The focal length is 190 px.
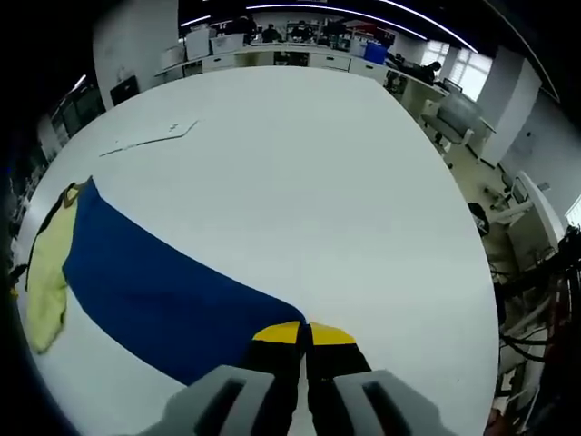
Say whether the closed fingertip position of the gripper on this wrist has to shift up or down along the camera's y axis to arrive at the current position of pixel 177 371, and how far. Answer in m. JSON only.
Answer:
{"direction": "down", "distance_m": 0.041}

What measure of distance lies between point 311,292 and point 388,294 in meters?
0.058

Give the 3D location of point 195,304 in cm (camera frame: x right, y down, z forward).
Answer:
(-7.4, 5.1, 11.5)

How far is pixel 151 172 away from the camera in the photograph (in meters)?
0.185

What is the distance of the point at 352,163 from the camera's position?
19.8 cm

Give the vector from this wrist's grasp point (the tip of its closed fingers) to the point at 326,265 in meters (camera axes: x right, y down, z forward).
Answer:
(0.008, -0.032, 0.008)

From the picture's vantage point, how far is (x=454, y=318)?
0.114 m

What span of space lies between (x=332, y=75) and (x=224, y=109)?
16.44 inches

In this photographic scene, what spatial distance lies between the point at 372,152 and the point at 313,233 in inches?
5.82

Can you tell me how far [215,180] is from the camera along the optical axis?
17.0cm

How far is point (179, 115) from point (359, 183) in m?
0.369

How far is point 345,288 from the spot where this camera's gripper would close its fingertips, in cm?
2.6

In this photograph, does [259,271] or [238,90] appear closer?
[259,271]

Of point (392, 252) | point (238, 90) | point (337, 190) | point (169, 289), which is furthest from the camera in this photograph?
point (238, 90)

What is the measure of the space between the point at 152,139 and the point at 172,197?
0.658ft

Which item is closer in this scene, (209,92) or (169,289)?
(169,289)

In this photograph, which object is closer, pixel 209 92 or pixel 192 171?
pixel 192 171

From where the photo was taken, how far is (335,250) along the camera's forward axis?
0.468ft

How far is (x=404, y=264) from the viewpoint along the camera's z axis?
139mm

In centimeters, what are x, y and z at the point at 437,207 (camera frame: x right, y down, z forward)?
(15.6, -2.8, 17.7)

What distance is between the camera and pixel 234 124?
0.233m

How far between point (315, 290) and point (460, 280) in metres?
0.144

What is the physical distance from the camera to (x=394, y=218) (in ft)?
0.533

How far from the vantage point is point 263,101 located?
0.289 m

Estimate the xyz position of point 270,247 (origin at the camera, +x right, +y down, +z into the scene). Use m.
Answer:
(-0.022, 0.011, 0.138)

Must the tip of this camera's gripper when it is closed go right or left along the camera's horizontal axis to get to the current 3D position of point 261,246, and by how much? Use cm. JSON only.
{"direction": "left", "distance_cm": 3.9}

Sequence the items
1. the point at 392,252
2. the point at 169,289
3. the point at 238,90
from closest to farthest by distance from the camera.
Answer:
the point at 169,289, the point at 392,252, the point at 238,90
